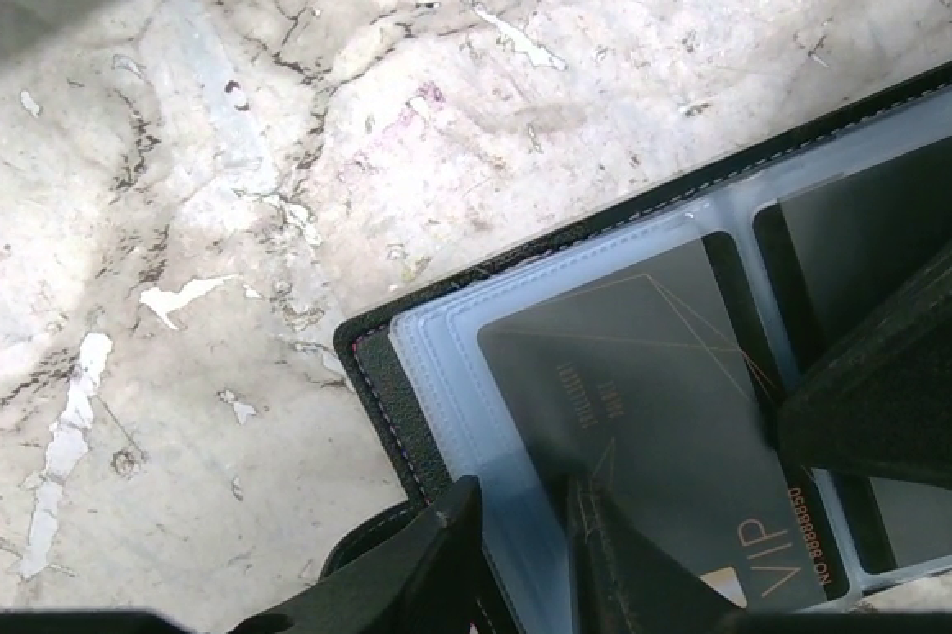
Query: If things can only be pushed rightward in the camera's view, which of the thin credit card at (631,367) or the black wallet at (376,359) should be pushed to widen the gap between them?
Result: The thin credit card
Query: If this photo were turned upside down, would the thin credit card at (631,367) show up to the left or right of the black wallet at (376,359)?
Result: Left
